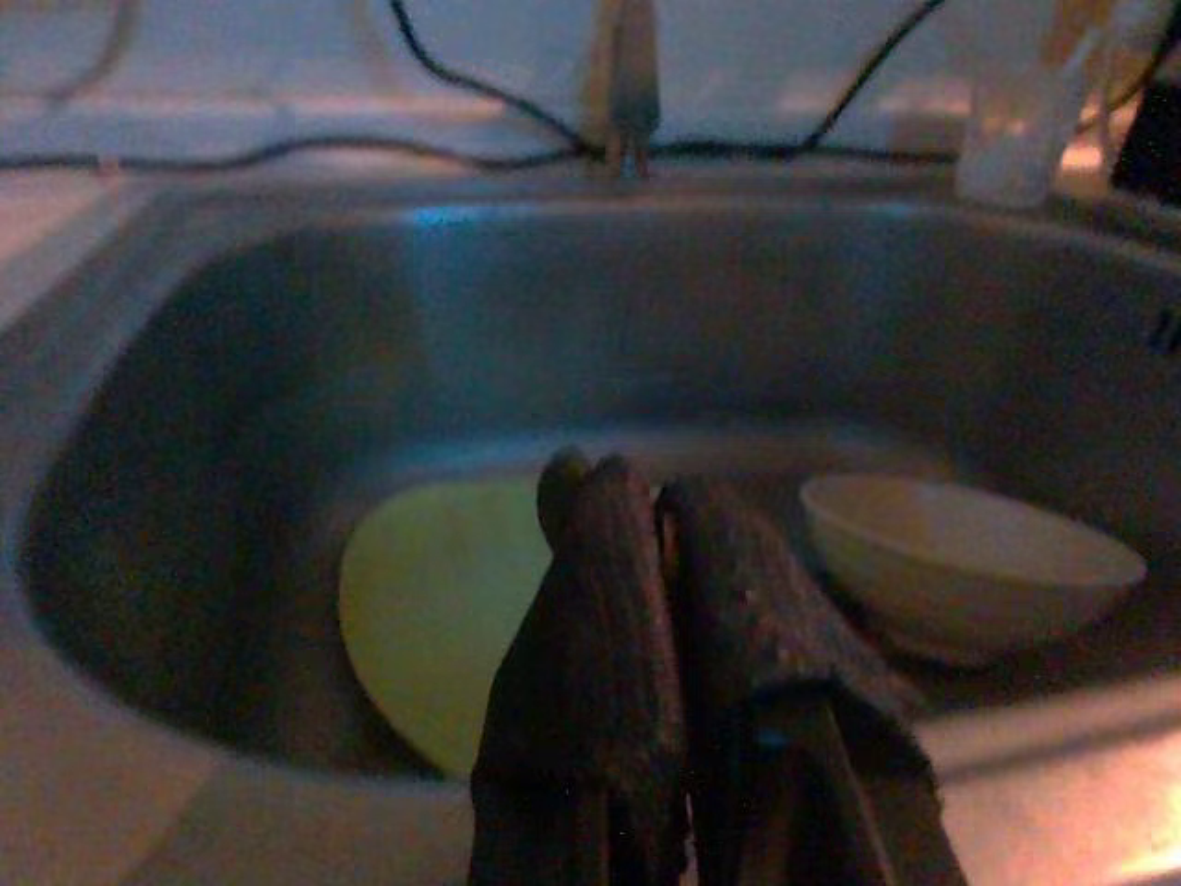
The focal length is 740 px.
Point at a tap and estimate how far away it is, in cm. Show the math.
Pixel: (633, 87)
Edges: (609, 87), (657, 89)
Apparent size = sqrt((657 - 609)^2 + (89 - 87)^2) = 48 px
Actual size: about 2.7 cm
Distance from the camera = focal length * actual size / apparent size = 740 * 2.7 / 48 = 41.6 cm
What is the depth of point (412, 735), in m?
0.299
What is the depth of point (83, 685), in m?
0.121
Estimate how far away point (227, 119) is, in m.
0.423
